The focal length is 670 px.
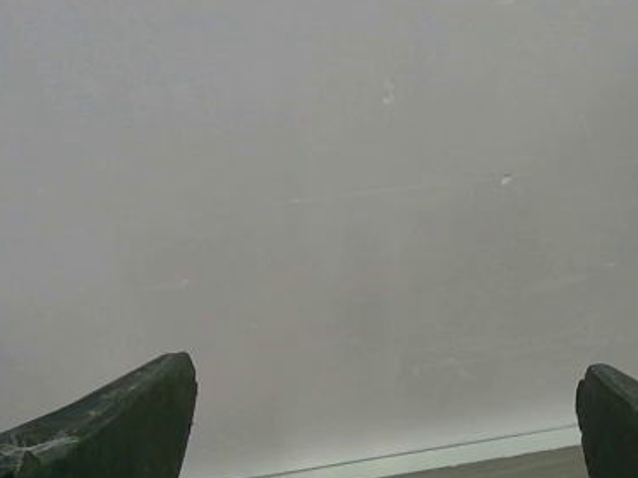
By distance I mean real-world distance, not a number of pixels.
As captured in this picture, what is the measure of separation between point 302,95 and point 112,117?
0.303 ft

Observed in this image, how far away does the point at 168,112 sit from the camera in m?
0.343

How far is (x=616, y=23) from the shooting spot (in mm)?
333

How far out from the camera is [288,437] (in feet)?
1.623

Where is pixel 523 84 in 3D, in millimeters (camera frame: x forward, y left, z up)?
(349, -107, 81)

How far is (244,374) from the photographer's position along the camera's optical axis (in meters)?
0.452

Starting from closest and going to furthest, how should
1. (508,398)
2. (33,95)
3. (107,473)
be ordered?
(107,473) → (33,95) → (508,398)

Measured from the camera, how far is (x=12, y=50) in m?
0.321

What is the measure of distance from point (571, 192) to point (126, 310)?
0.902 feet

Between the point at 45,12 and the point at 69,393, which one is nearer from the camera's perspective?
the point at 45,12

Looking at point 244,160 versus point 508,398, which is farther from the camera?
point 508,398

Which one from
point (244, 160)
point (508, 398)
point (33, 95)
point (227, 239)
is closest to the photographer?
point (33, 95)

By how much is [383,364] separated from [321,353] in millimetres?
45

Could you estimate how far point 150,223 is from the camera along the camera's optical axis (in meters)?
0.379

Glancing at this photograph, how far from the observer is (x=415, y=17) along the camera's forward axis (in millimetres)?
326

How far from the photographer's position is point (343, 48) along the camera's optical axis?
0.332 metres

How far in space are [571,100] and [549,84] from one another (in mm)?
17

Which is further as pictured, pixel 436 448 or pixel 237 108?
pixel 436 448

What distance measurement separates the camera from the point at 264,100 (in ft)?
1.129

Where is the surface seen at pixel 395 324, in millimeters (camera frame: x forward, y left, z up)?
(439, -51, -57)

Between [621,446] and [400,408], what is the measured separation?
38.5cm

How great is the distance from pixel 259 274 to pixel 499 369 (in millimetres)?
194

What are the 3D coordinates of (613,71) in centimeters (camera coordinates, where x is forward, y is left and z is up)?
(34.8, -15.6, 8.9)
